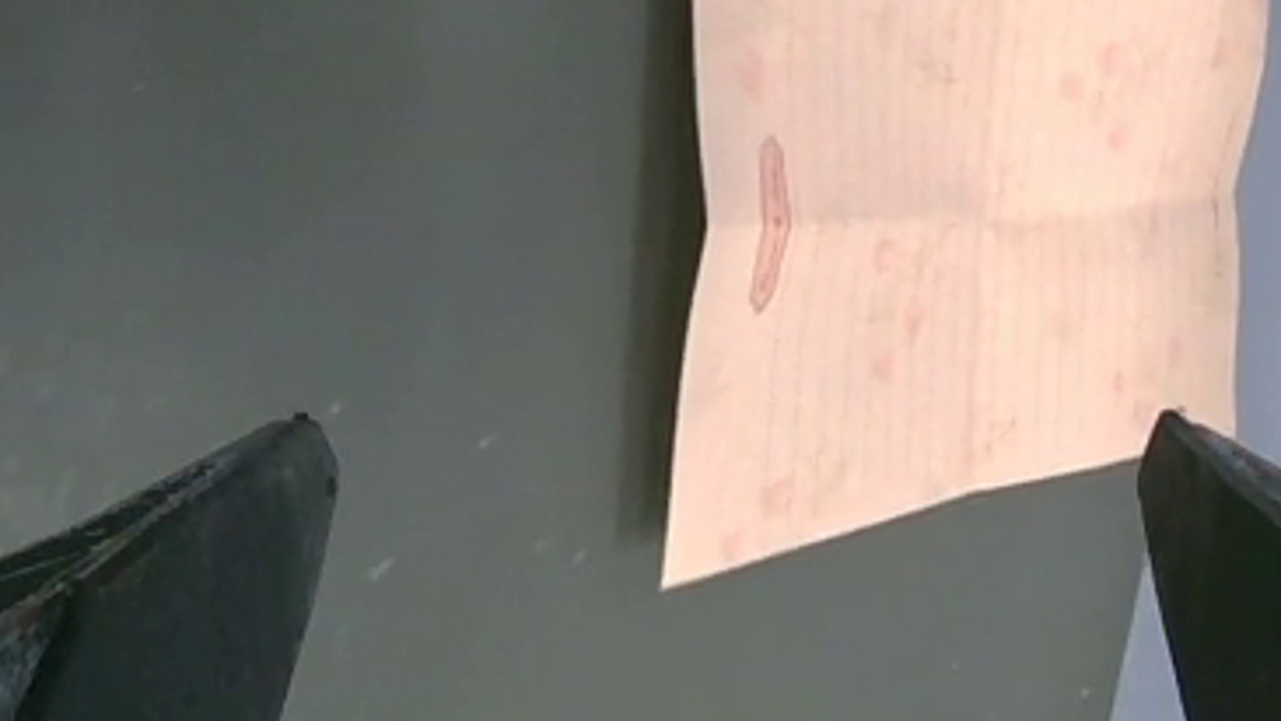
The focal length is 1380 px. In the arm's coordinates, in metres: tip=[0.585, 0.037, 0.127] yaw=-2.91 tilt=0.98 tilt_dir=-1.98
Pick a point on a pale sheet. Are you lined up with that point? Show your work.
Pale sheet: pixel (974, 106)
Going straight down, the gripper lands at: (333, 313)
Gap right in the image ≈ 0.155 m
Gap up in the image ≈ 0.031 m
Image right, in the arm's axes = (cos(yaw), sin(yaw)) = (cos(-2.91), sin(-2.91)) = (-0.973, -0.230)
Image up, in the arm's axes = (-sin(yaw), cos(yaw)) = (0.230, -0.973)
Move = gap right * image right + gap up * image up = 0.155 * (-0.973, -0.230) + 0.031 * (0.230, -0.973) = (-0.144, -0.066) m
New position = tip + move = (0.585, 0.037) + (-0.144, -0.066) = (0.441, -0.029) m
Length of the move = sqrt((-0.144)^2 + (-0.066)^2) = 0.158 m
Lined up (within 0.02 m)? 0.158 >= 0.02, so no
